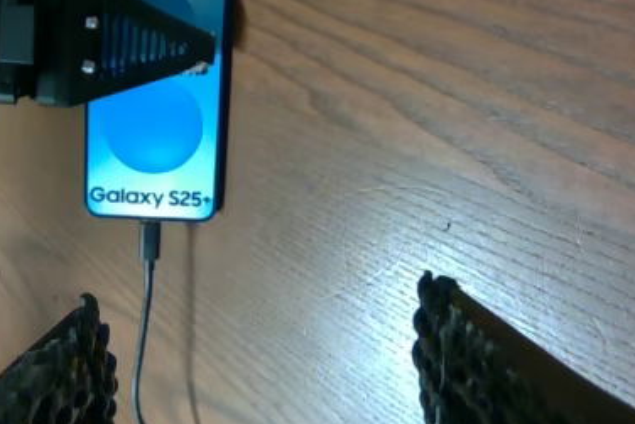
Question: From the tips of the fingers, how far is it to the phone?
(A) 4.1 in
(B) 8.5 in
(C) 2.0 in
Answer: B

